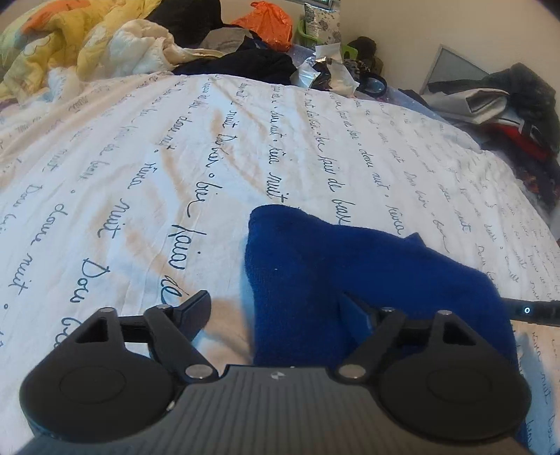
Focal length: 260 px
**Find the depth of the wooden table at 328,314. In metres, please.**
not in view

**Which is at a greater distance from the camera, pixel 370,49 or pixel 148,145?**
pixel 370,49

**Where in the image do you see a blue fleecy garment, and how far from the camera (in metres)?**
350,273, 0.161 m

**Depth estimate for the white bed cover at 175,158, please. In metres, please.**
0.251 m

